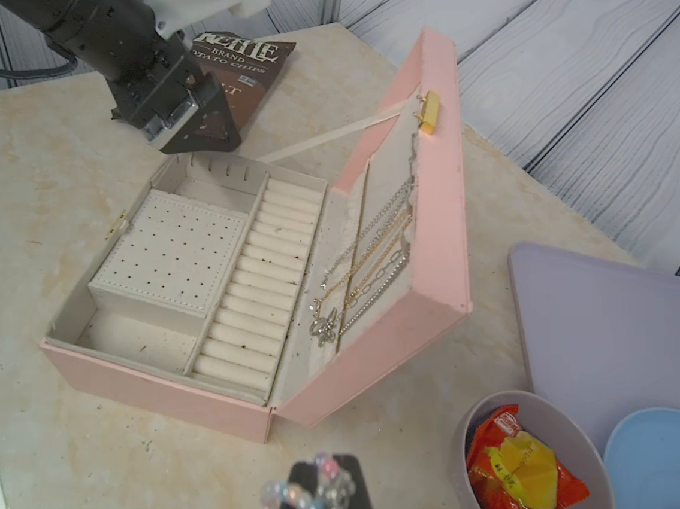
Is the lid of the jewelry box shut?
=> No, it is open.
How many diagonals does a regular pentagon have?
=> A regular pentagon has five diagonals.
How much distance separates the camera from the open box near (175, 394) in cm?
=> I'd say 28.4 cm.
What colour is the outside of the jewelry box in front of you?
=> The outside of the jewelry box is pink.
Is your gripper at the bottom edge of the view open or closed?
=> My gripper looks closed, with a string of beads at its tip.
